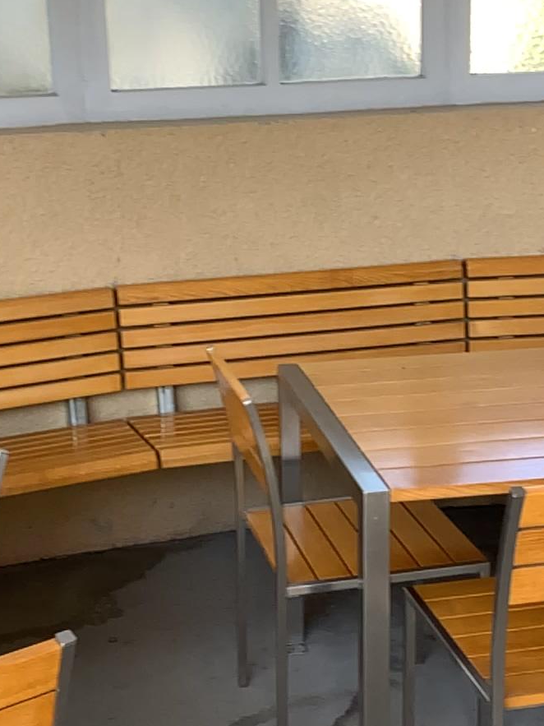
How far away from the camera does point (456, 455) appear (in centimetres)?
255

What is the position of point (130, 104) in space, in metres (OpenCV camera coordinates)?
(-0.42, -0.76, 3.84)

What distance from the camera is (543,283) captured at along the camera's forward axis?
4.08 m

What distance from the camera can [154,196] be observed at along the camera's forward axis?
12.5ft

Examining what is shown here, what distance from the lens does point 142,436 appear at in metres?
3.57

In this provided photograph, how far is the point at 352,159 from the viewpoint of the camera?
156 inches

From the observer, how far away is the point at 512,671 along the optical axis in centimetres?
236

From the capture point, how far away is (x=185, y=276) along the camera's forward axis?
387 centimetres

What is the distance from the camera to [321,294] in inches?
155

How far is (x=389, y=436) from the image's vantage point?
2615 mm
